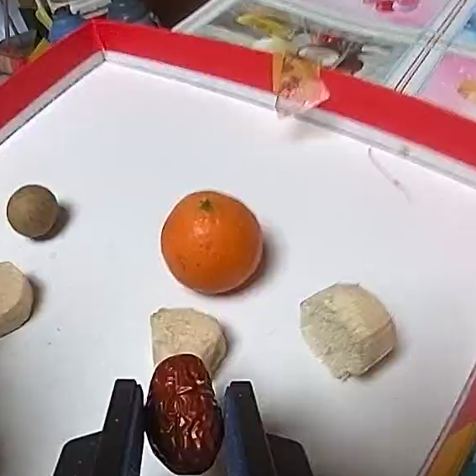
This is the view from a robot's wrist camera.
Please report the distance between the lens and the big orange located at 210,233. 0.156 meters
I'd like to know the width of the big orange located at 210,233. 0.033 meters
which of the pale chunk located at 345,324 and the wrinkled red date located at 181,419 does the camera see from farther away the pale chunk
